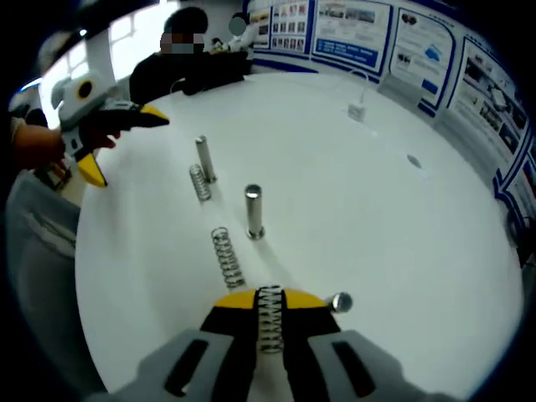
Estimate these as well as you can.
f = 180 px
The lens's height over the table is 6 inches.
